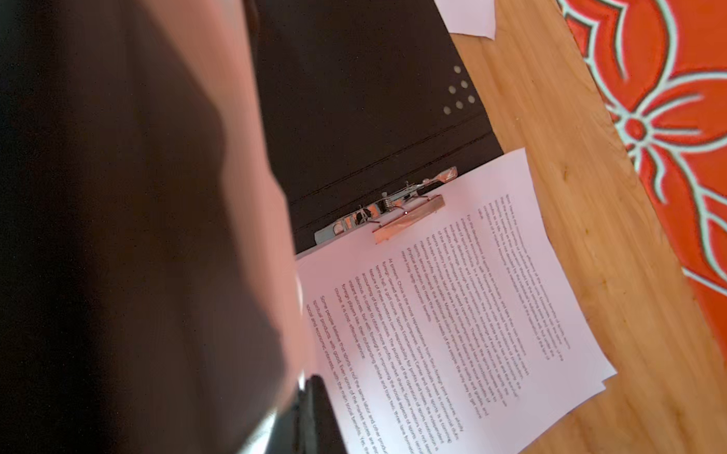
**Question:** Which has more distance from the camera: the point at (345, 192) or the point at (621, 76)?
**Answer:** the point at (621, 76)

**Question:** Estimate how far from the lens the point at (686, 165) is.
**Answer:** ~41.6 cm

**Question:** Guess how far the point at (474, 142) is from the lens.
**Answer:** ~34.4 cm

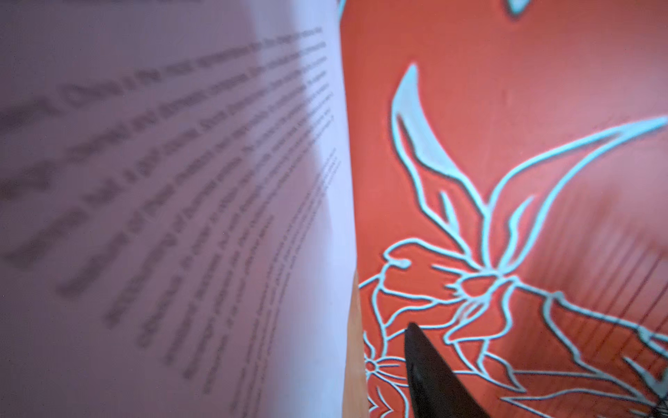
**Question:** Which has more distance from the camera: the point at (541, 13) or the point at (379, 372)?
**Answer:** the point at (379, 372)

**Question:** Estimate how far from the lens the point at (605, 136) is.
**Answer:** ~16.9 cm

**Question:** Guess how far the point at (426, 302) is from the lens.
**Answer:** ~28.7 cm

